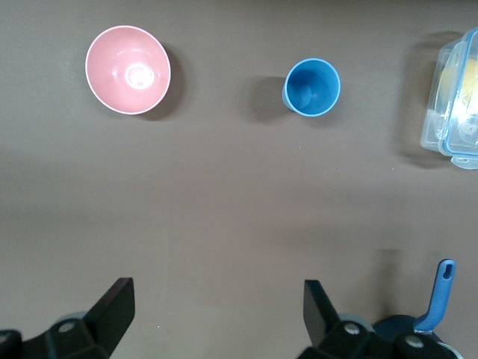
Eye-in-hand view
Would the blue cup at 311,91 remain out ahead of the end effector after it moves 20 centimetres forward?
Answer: Yes.
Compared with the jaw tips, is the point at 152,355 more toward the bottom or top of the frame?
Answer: The point at 152,355 is closer to the bottom edge than the jaw tips.
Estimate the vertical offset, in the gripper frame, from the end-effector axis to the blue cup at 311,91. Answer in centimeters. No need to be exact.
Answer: Go 18 centimetres up.
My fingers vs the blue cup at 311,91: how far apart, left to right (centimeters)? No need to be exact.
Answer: 14 centimetres to the right or so.
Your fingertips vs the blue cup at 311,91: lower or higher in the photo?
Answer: In the photo, the fingertips appear lower than the blue cup at 311,91.
